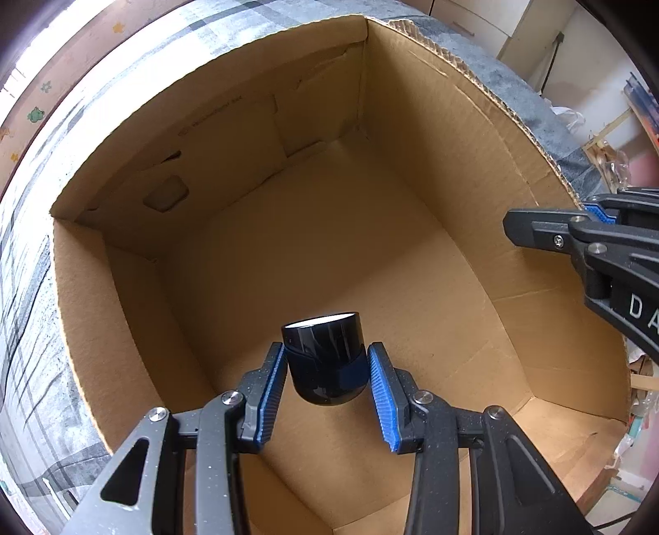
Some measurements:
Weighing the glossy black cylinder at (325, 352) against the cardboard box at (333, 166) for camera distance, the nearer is the glossy black cylinder.
